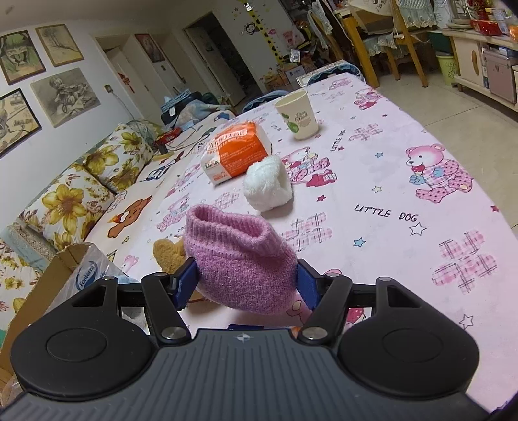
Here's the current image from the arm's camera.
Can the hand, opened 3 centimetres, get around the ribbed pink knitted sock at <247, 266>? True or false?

false

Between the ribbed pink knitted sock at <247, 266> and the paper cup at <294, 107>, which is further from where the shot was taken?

paper cup

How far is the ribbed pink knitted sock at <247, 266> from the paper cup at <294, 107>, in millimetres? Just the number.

313

